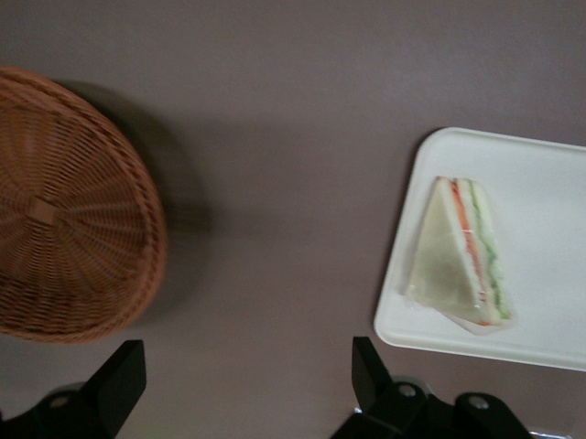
Query: Left or right: which way must the jaws travel to line up with the sandwich?
Result: Right
Query: How far do I shift left or right to line up with the reddish-brown wicker basket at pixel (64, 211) in mm?
Result: Left 239 millimeters
Query: Estimate the sideways and vertical offset of the cream tray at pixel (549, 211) from the gripper's line of sight. Answer in mm.
Result: Right 290 millimeters, up 29 millimeters
